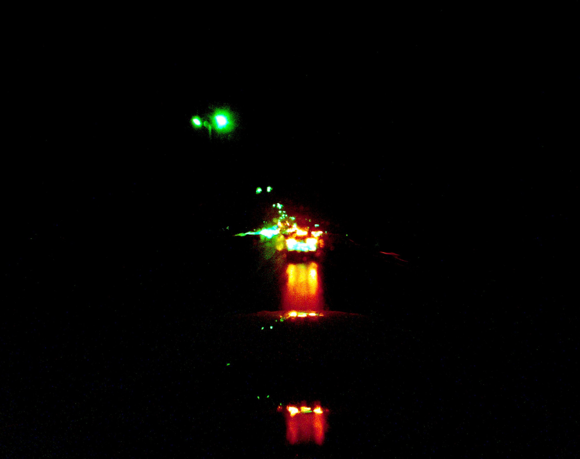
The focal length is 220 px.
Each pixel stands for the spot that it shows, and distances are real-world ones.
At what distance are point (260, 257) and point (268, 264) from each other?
2.84 m

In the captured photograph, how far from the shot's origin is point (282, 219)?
7738cm

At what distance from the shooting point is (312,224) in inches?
2917

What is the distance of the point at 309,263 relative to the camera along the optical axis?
11.5 m

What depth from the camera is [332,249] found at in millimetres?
16224

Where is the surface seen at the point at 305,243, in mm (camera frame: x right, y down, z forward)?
(632, 788, 11593)

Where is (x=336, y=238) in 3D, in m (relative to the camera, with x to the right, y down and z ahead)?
(6.00, 1.45, 30.95)

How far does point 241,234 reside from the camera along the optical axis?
86.0ft

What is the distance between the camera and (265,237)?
4062 cm

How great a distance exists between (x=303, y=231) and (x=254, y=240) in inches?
777

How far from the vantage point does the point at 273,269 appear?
8.47m

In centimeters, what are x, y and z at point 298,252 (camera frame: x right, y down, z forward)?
(24, 125, 1158)

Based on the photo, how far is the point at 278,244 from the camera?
77.1m

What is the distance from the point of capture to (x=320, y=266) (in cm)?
906
